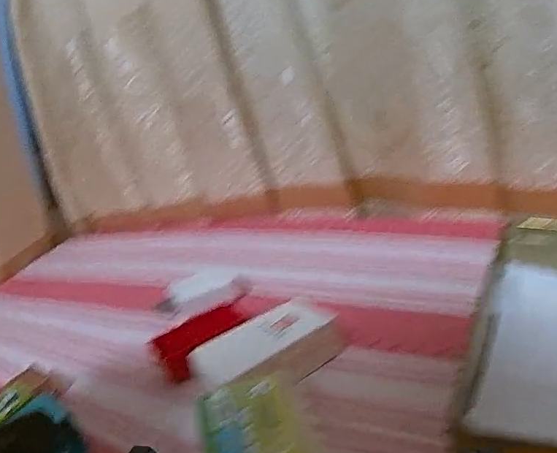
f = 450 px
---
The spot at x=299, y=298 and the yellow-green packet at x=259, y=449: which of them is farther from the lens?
the spot at x=299, y=298
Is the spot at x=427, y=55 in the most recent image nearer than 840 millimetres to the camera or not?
yep
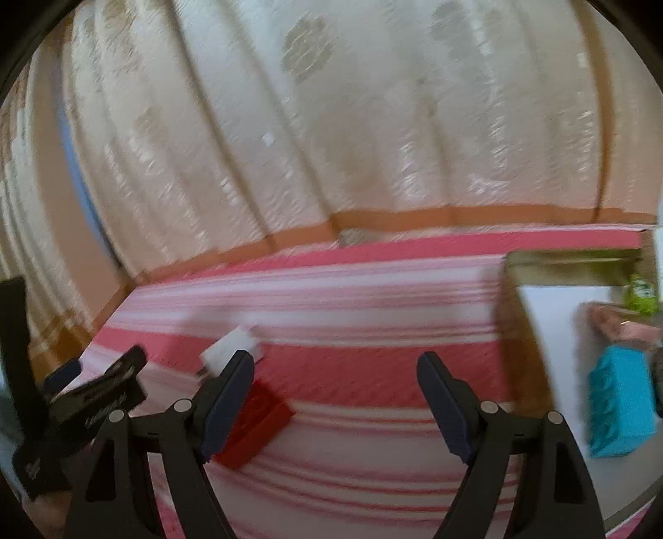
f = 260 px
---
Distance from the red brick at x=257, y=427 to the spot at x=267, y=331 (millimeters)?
114 millimetres
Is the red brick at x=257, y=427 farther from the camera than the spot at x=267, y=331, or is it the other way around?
the spot at x=267, y=331
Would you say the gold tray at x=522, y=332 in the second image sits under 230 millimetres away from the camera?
yep
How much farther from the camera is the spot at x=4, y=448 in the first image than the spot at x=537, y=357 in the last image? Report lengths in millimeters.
33 millimetres
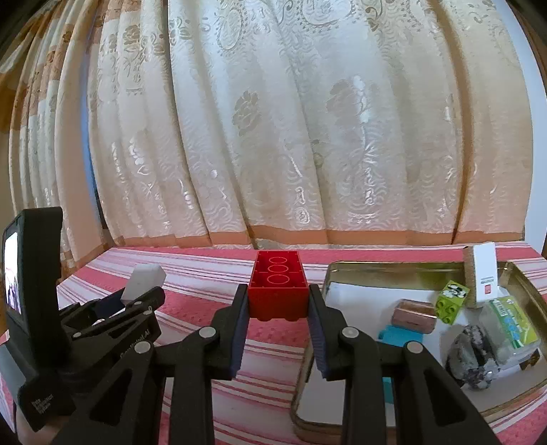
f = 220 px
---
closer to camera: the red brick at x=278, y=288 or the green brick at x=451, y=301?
the red brick
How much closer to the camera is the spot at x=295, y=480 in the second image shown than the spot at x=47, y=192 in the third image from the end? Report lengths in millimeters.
564 millimetres
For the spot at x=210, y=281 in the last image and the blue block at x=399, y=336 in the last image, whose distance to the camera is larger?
the spot at x=210, y=281 in the last image
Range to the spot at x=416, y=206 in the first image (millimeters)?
450 millimetres
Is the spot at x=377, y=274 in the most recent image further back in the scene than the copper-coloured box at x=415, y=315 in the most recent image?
yep
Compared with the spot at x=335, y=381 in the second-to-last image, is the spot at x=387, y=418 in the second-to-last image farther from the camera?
nope
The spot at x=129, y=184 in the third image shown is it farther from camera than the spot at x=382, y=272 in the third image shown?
yep
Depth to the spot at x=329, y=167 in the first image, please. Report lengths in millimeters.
461 millimetres
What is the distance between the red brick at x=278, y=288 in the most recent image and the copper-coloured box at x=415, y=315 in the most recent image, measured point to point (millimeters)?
131 millimetres
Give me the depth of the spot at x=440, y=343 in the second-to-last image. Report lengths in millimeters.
176 millimetres
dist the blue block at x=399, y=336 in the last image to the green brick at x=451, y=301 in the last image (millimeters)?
86 millimetres
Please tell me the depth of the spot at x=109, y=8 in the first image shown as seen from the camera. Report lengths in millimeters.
489 millimetres
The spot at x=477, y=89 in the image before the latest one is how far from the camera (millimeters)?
182 millimetres
